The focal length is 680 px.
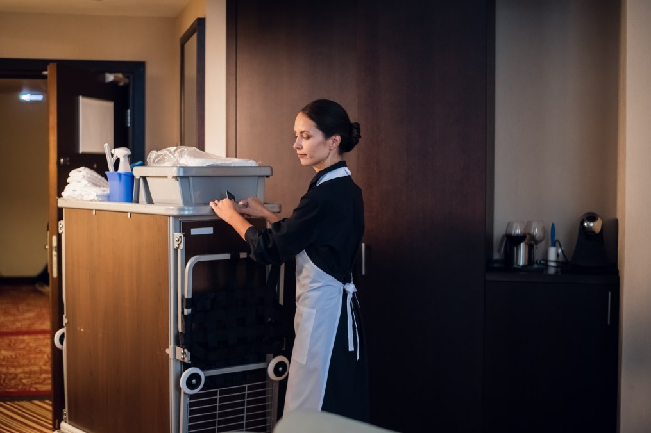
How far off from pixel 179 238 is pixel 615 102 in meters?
2.13

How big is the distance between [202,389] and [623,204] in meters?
1.82

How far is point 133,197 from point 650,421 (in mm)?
2211

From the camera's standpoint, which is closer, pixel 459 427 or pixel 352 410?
pixel 352 410

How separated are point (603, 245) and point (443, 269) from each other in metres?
0.72

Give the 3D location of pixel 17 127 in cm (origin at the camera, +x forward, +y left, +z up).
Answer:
(787, 359, 103)

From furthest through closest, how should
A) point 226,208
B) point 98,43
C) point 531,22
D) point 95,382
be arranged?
1. point 98,43
2. point 531,22
3. point 95,382
4. point 226,208

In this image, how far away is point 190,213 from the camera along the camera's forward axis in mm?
2191

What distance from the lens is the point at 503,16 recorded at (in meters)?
3.26

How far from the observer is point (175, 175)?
87.2 inches

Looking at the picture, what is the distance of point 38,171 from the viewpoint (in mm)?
7940

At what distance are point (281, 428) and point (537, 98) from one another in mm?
2601

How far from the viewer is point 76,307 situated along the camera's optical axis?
112 inches

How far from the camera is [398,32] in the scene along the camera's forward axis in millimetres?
2994

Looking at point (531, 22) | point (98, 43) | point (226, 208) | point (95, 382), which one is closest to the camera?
point (226, 208)

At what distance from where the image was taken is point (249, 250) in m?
2.37

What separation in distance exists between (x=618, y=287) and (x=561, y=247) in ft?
1.50

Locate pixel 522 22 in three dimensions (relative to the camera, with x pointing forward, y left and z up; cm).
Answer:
(324, -94, 93)

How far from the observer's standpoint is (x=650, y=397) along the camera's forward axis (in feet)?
8.90

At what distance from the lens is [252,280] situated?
232cm

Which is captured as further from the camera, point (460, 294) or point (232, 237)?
point (460, 294)

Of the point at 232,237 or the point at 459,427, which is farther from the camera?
the point at 459,427

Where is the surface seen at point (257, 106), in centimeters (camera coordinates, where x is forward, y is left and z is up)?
(336, 34, 55)
